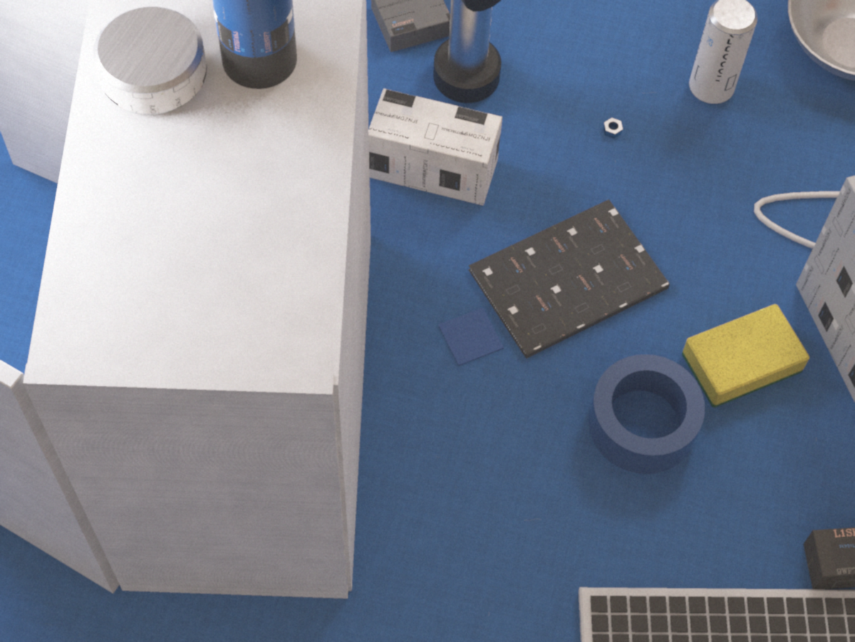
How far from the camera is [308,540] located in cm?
134.0

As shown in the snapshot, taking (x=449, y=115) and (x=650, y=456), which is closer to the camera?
(x=650, y=456)

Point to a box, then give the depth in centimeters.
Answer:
(433, 146), 163.5 centimeters

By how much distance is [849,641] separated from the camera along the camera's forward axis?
1.46 m

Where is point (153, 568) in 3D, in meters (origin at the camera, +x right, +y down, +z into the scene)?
(-0.255, 0.230, 1.418)

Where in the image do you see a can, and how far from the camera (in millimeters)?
[149, 60], 1170 millimeters

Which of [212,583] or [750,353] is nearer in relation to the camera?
[212,583]

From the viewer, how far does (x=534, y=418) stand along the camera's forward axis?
1.58 metres

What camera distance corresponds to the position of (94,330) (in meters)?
1.10

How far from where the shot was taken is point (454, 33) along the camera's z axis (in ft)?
5.54

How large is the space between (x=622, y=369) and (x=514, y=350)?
124 mm

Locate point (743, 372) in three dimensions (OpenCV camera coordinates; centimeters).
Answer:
(32.6, 5.3, 156.9)

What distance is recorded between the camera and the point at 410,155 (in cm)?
165.3

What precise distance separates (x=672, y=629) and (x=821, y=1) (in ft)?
2.65

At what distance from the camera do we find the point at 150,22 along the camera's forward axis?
3.896 ft

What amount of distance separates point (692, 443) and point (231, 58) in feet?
2.11

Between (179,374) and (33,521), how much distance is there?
1.307 feet

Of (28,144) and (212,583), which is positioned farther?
(28,144)

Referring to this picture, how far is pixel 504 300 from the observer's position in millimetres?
1631
